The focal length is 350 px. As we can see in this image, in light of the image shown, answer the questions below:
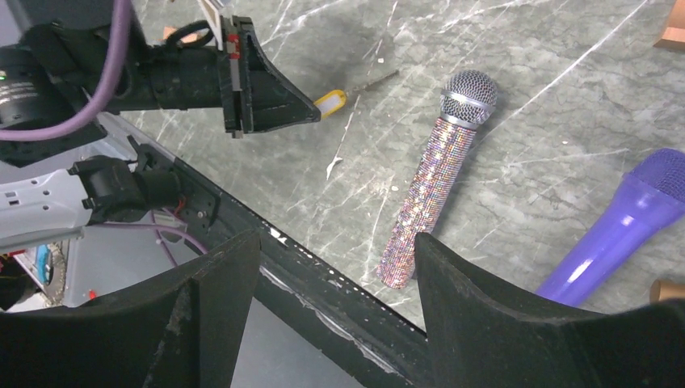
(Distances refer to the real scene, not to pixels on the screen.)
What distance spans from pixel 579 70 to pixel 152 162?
1.996 ft

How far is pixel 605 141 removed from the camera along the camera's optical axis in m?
0.30

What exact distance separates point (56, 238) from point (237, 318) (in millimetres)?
459

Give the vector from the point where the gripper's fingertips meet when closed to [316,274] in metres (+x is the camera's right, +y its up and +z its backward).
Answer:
(-0.038, -0.091, -0.322)

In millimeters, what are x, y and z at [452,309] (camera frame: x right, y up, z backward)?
(28, -31, -93)

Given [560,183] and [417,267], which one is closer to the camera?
[417,267]

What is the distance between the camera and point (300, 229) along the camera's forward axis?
47.5 cm

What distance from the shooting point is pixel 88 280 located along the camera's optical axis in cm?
77.7

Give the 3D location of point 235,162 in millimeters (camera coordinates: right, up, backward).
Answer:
(-167, 43, -515)

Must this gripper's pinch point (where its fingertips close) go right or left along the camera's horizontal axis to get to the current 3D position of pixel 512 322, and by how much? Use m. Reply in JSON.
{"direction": "right", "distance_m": 0.033}

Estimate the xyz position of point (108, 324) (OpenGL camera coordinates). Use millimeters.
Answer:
(-39, -22, -57)

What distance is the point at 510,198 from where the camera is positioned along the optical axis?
345 millimetres

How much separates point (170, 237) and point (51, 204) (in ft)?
0.69

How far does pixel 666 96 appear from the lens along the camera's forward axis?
28.0 cm

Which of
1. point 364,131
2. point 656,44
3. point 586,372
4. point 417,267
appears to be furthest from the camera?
point 364,131

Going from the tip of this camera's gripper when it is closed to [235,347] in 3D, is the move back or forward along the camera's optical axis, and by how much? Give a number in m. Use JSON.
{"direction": "back", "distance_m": 0.029}

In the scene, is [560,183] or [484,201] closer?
[560,183]

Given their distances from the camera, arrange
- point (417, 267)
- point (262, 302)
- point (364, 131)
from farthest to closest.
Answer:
point (262, 302) > point (364, 131) > point (417, 267)

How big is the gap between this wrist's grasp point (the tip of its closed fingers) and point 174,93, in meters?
0.24

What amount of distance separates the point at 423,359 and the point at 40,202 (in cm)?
48.2

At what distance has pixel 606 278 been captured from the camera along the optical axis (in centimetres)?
29.1

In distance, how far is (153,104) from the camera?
31.1cm

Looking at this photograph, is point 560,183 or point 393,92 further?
point 393,92

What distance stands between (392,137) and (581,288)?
9.02 inches

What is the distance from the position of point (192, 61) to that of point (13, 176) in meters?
0.58

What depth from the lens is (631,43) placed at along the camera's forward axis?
0.28 m

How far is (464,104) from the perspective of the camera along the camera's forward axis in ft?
1.01
